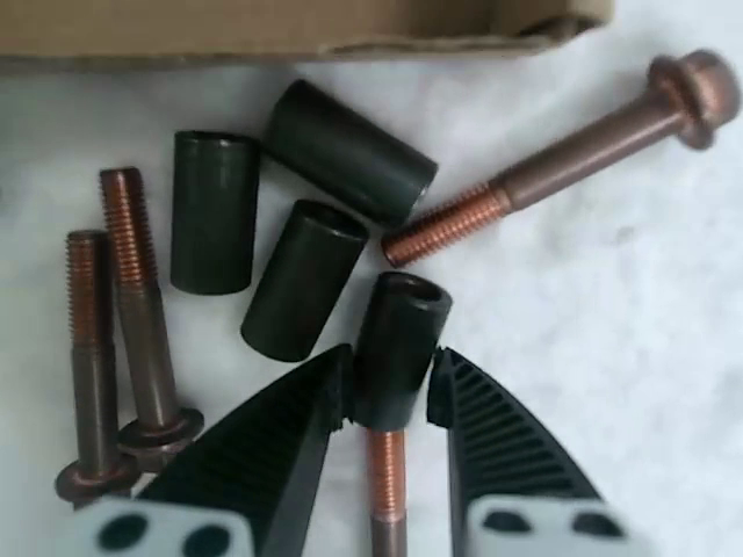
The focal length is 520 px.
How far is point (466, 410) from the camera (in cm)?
10.3
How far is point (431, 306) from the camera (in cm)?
11.2
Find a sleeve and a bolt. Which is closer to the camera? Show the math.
Sleeve: pixel (405, 315), depth ≈ 11.2 cm
Bolt: pixel (386, 494), depth ≈ 13.7 cm
Compare the depths: 11.2 < 13.7
Closer: sleeve
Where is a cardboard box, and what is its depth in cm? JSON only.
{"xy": [290, 30], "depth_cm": 10.8}
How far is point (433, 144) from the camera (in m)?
0.12
